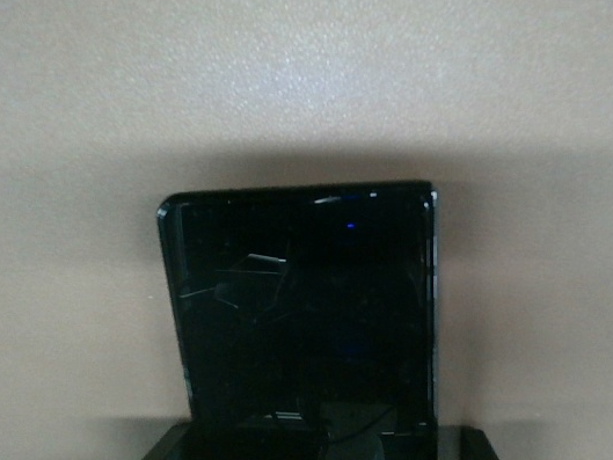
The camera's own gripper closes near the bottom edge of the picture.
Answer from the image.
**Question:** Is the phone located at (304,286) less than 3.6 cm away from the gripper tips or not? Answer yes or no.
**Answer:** no

